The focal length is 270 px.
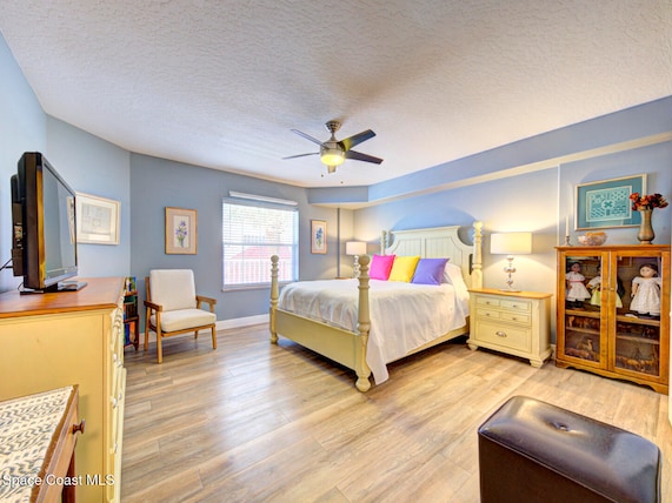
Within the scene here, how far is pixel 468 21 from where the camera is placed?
1524 mm

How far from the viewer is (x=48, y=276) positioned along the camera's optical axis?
1246 mm

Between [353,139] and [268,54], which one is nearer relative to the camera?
[268,54]

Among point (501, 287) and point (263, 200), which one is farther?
point (263, 200)

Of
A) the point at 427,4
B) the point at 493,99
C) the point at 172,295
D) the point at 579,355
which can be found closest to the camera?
the point at 427,4

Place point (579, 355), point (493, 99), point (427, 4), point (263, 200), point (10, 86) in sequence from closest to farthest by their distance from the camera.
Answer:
1. point (427, 4)
2. point (10, 86)
3. point (493, 99)
4. point (579, 355)
5. point (263, 200)

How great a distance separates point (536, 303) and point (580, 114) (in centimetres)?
188

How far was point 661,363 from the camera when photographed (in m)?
2.35

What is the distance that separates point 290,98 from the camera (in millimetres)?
2240

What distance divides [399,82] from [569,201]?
2.45m

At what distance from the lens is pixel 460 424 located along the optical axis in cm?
197

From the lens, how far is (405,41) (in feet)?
5.45

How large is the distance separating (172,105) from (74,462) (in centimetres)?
250

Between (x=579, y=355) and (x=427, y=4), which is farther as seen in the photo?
(x=579, y=355)

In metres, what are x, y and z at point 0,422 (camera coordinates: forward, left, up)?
(0.67, 0.85, -0.43)

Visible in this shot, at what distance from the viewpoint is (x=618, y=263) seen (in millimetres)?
2615

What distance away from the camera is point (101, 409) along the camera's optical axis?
105 cm

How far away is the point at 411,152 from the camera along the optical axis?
11.5ft

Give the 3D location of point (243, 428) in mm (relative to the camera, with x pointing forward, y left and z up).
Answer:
(1902, 658, -1245)

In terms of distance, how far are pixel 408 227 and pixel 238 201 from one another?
292 centimetres

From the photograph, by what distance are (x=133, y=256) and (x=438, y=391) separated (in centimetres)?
387

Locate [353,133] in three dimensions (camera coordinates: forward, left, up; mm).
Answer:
(2933, -182, 1270)

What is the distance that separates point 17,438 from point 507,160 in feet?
13.5
